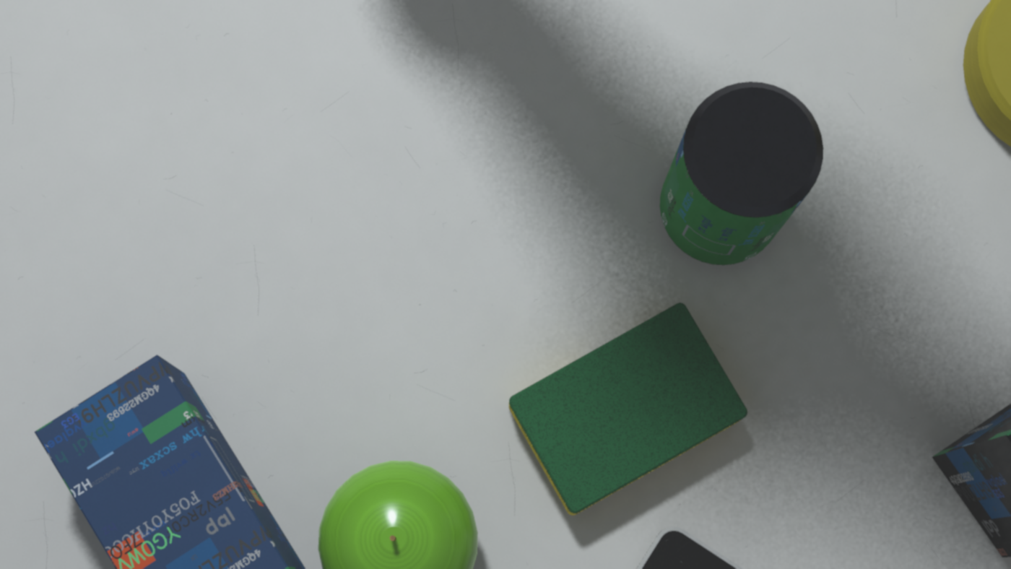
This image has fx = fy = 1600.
> Find the depth of the spot at (x=669, y=319). Answer in cm.
roughly 82.8 centimeters
> what depth is the can at (x=740, y=172) at
Answer in cm.
roughly 74.6 centimeters
> Distance of the spot at (x=561, y=289) from the lens? Answer in cm.
roughly 86.0 centimeters
> I need the actual distance from the can at (x=740, y=172) to the sponge at (x=627, y=408), not the on-screen one. Answer in cm.
roughly 14.5 centimeters
> depth of the spot at (x=368, y=538)
Answer in cm.
roughly 76.4 centimeters
